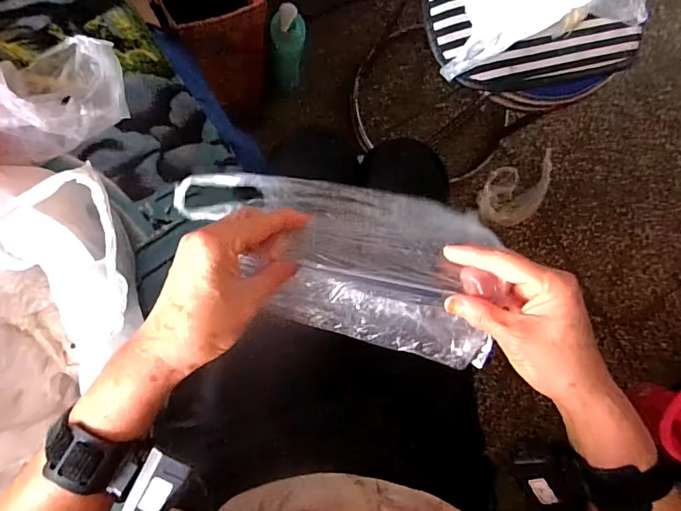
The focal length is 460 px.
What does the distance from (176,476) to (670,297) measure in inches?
49.14

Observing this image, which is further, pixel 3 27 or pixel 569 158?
pixel 569 158

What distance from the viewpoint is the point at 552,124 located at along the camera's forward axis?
109.3 cm

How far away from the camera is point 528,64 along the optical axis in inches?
23.76

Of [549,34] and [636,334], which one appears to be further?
[636,334]

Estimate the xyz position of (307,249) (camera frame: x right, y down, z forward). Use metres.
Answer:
(-0.027, -0.005, 0.368)

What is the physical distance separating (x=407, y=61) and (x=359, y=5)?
0.184 m

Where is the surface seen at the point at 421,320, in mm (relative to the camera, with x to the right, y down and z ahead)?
(67, 54, 384)

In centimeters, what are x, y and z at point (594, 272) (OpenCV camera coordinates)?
(62.8, 4.3, 113.6)

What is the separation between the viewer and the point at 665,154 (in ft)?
3.774

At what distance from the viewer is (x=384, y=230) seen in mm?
394

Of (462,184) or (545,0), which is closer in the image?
(545,0)

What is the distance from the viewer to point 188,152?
0.558 m

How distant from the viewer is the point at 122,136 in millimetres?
521

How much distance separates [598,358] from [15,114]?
54.7cm

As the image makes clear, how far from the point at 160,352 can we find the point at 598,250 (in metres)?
1.119

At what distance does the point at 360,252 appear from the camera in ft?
1.240

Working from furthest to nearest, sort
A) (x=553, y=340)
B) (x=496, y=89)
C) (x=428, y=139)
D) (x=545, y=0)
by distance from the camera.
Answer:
1. (x=428, y=139)
2. (x=496, y=89)
3. (x=545, y=0)
4. (x=553, y=340)

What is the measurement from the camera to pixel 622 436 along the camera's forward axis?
1.032ft

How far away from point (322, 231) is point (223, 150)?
0.262 meters

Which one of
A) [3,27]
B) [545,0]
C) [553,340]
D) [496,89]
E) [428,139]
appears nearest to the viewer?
[553,340]

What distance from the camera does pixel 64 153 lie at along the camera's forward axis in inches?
19.33

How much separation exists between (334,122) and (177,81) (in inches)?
24.80
